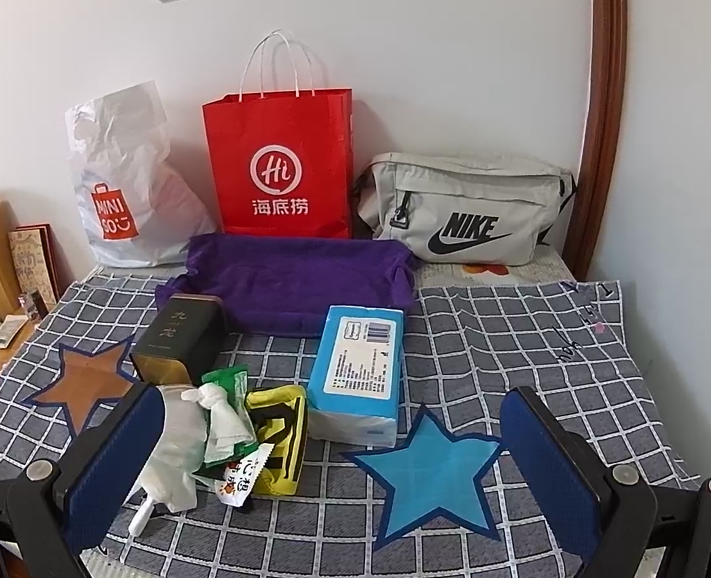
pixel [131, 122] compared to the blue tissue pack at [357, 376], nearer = blue tissue pack at [357, 376]
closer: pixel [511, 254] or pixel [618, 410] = pixel [618, 410]
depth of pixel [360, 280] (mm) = 614
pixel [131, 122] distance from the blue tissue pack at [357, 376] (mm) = 487
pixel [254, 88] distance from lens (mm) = 637
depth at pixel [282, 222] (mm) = 659
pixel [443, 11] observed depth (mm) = 558
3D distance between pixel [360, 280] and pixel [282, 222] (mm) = 173
